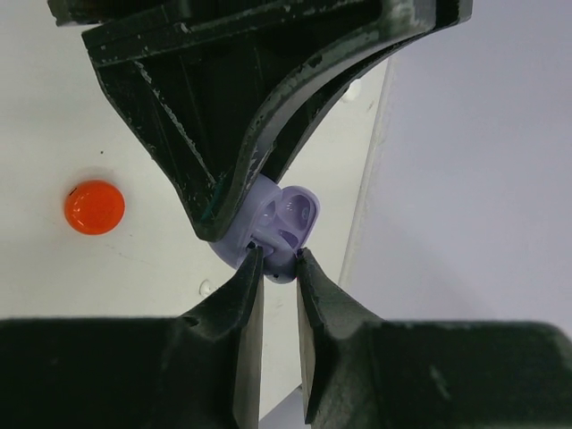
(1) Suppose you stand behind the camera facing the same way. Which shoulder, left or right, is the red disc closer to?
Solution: left
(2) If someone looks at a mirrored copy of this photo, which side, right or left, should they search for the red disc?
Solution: right
